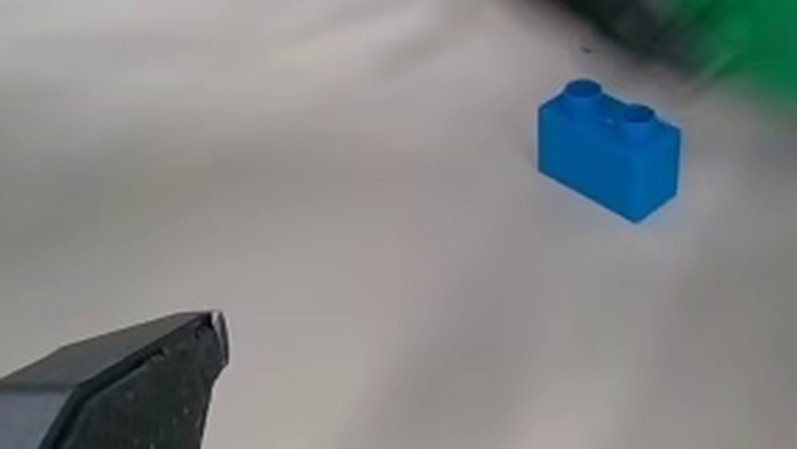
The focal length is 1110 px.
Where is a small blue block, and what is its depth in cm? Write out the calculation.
Pixel: (608, 151)
Edge pixels: (541, 115), (678, 183)
Apparent size = √((678 − 541)² + (183 − 115)²) = 153 px
Actual size ≈ 3.5 cm
Depth = focal length × actual size ÷ apparent size = 1110 × 3.5 ÷ 153 = 25.4 cm
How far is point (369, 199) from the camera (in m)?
0.25
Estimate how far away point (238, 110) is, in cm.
28.0
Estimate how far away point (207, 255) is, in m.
0.24
